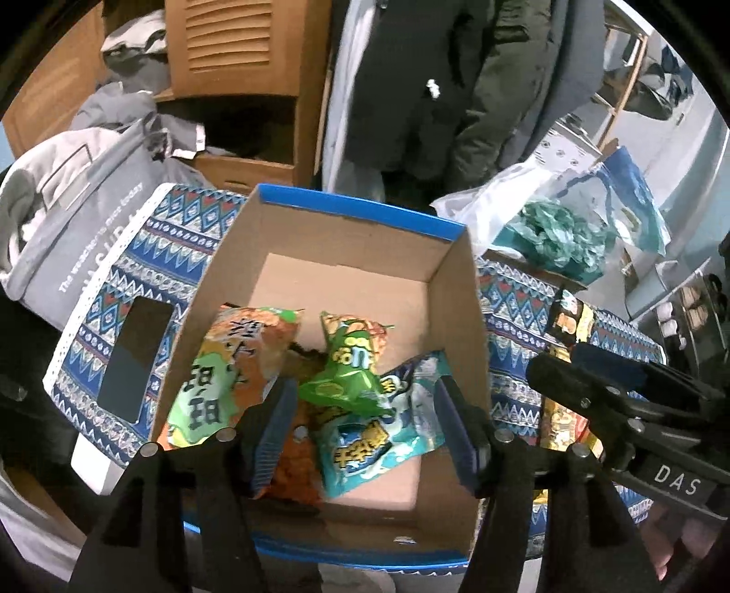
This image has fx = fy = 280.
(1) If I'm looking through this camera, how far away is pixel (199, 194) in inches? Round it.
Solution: 14
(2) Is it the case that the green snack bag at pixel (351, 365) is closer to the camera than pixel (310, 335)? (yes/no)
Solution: Yes.
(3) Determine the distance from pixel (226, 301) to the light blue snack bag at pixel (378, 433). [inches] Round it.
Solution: 7
